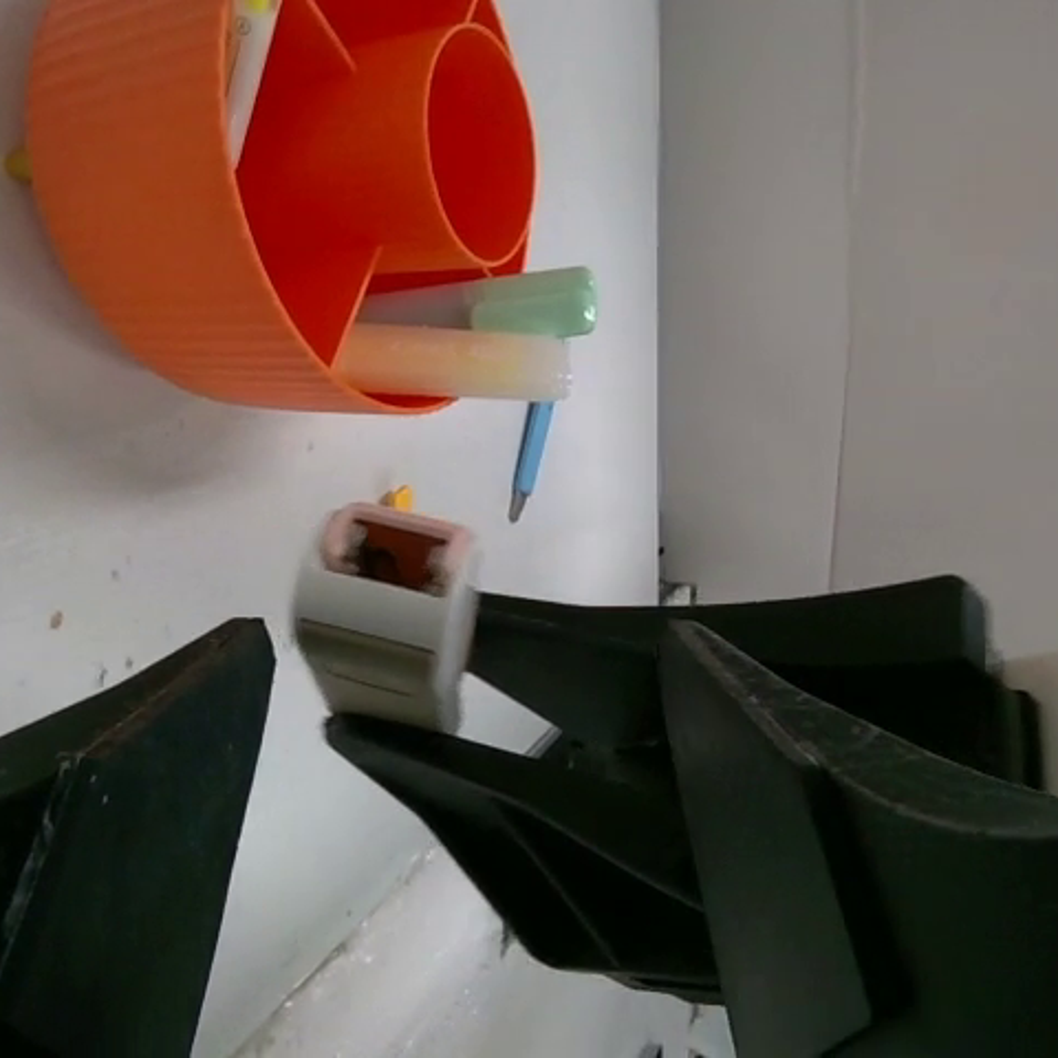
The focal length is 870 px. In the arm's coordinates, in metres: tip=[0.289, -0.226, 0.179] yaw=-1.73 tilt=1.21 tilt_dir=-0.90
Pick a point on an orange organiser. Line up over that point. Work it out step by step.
Orange organiser: at (386, 175)
Going straight down, the gripper lands at: (435, 631)
Offset right in the picture ~ 0.063 m, ignoring height (the point only appears left of the landing spot because of the viewpoint)
Offset up in the picture ~ 0.099 m
Picture right, in the arm's axes = (cos(yaw), sin(yaw)) = (cos(-1.73), sin(-1.73)) = (-0.159, -0.987)
Picture up, in the arm's axes = (-sin(yaw), cos(yaw)) = (0.987, -0.159)
Move = offset right * picture right + offset up * picture up = 0.063 * (-0.159, -0.987) + 0.099 * (0.987, -0.159) = (0.088, -0.078) m
Target = tip + move = (0.289, -0.226) + (0.088, -0.078) = (0.377, -0.304) m
Length of the move = sqrt(0.088**2 + (-0.078)**2) = 0.118 m
Lined up before moving (within 0.02 m)? 0.118 >= 0.02, so no
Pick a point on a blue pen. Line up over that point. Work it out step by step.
Blue pen: at (538, 419)
Going straight down, the gripper lands at: (435, 631)
Offset right in the picture ~ 0.354 m
Offset up in the picture ~ 0.039 m
Picture right, in the arm's axes = (cos(yaw), sin(yaw)) = (cos(-1.73), sin(-1.73)) = (-0.159, -0.987)
Picture up, in the arm's axes = (-sin(yaw), cos(yaw)) = (0.987, -0.159)
Move = offset right * picture right + offset up * picture up = 0.354 * (-0.159, -0.987) + 0.039 * (0.987, -0.159) = (-0.018, -0.356) m
Target = tip + move = (0.289, -0.226) + (-0.018, -0.356) = (0.271, -0.582) m
Length of the move = sqrt((-0.018)**2 + (-0.356)**2) = 0.356 m
Lined up before moving (within 0.02 m)? 0.356 >= 0.02, so no
